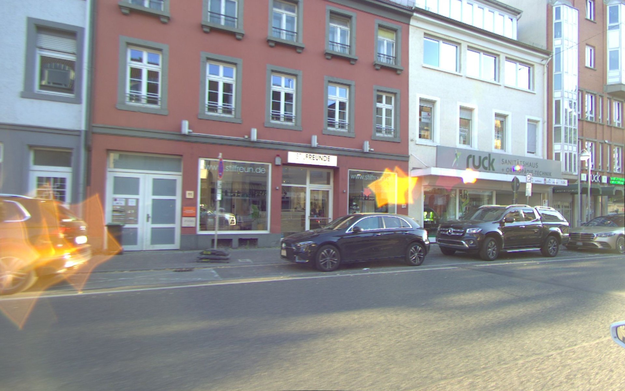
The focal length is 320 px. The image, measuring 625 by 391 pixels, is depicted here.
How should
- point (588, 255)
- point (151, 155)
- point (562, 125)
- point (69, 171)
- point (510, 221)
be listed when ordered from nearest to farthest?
point (69, 171) < point (151, 155) < point (510, 221) < point (588, 255) < point (562, 125)

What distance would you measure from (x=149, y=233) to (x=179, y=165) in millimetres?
2350

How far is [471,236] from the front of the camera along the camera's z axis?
10.2 m

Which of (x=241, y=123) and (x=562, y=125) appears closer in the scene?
(x=241, y=123)

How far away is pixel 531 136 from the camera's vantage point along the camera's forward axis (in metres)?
18.0

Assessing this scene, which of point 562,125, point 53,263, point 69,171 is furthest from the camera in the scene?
point 562,125

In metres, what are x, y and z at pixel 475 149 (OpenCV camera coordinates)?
(8.03, -2.30, 15.98)

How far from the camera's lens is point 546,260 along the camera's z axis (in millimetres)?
10896

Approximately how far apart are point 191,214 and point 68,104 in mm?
4632

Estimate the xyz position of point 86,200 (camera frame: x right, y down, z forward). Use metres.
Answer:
(-6.84, 0.07, 9.59)

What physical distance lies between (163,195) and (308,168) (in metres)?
5.39

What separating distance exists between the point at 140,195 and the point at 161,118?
2515 mm

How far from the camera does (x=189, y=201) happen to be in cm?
1075

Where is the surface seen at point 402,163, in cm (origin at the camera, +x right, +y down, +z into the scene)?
(385, -144, 1416)

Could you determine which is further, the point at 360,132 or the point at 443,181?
the point at 443,181

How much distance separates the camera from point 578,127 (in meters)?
19.3

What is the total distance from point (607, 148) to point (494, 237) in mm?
16792

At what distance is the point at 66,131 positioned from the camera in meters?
9.39

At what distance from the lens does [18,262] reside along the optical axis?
5437 millimetres

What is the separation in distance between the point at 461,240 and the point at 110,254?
1087 cm

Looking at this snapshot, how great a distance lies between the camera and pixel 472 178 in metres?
14.1

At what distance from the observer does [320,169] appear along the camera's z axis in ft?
43.4

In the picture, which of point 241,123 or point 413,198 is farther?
point 413,198
